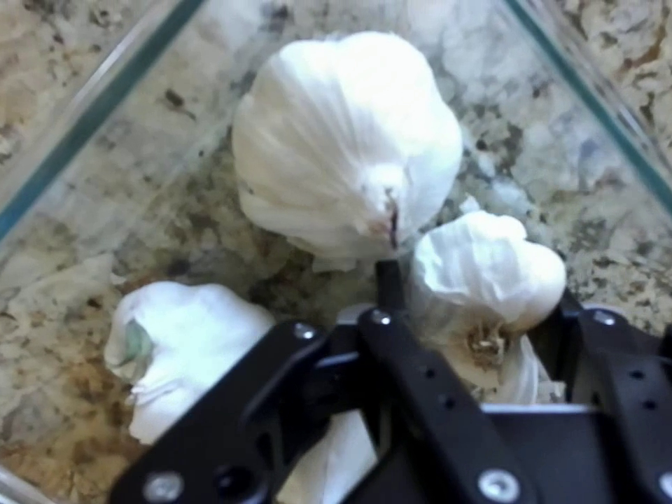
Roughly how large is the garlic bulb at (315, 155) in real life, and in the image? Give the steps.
Actual size ~ 6.1 cm
Edge pixels: (235, 168), (461, 134)
Size in pixels = sqrt((461 - 235)**2 + (168 - 134)**2) = 229 px
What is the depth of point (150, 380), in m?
0.13
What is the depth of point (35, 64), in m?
0.15
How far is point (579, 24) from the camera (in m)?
0.16
